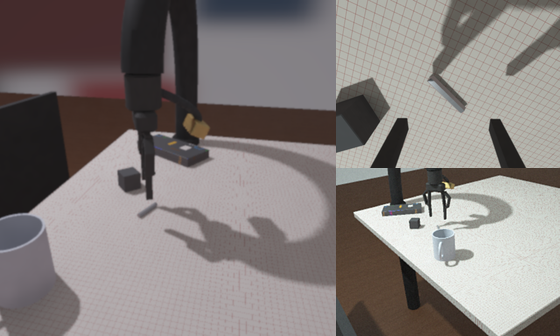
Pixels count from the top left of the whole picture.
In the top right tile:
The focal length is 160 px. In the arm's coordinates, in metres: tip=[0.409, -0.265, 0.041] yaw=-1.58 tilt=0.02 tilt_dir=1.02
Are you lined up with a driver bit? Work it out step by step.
Driver bit: at (446, 93)
Where the gripper would land: (449, 97)
Error right in the image ≈ -0.003 m
Error up in the image ≈ 0.004 m
Image right, in the arm's axes = (cos(yaw), sin(yaw)) = (cos(-1.58), sin(-1.58)) = (-0.009, -1.000)
Image up, in the arm's axes = (-sin(yaw), cos(yaw)) = (1.000, -0.009)
Move = error right × image right + error up × image up = -0.003 × (-0.009, -1.000) + 0.004 × (1.000, -0.009) = (0.004, 0.003) m
New position = tip + move = (0.409, -0.265) + (0.004, 0.003) = (0.413, -0.262) m
Length of the move = √(0.004² + 0.003²) = 0.005 m
Lined up (within 0.02 m)? 0.005 < 0.02, so yes
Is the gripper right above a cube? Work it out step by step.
Cube: at (354, 123)
Where the gripper would land: (449, 97)
Error right in the image ≈ -0.094 m
Error up in the image ≈ -0.017 m
Image right, in the arm's axes = (cos(yaw), sin(yaw)) = (cos(-1.58), sin(-1.58)) = (-0.009, -1.000)
Image up, in the arm's axes = (-sin(yaw), cos(yaw)) = (1.000, -0.009)
Move = error right × image right + error up × image up = -0.094 × (-0.009, -1.000) + (-0.017) × (1.000, -0.009) = (-0.016, 0.094) m
New position = tip + move = (0.409, -0.265) + (-0.016, 0.094) = (0.393, -0.171) m
Length of the move = √((-0.016)² + 0.094²) = 0.095 m
Lined up (within 0.02 m)? 0.095 ≥ 0.02, so no
